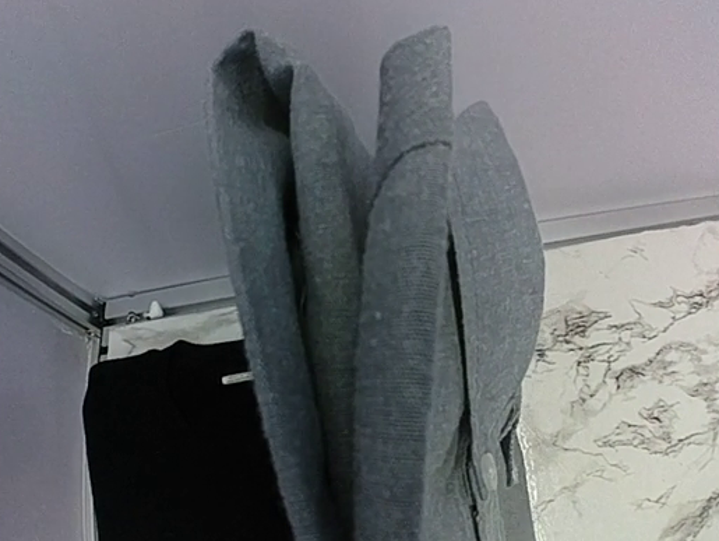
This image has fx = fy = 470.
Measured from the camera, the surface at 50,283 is 0.37 m away.
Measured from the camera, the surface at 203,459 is 0.31 m away.
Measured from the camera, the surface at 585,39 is 0.21 m away.
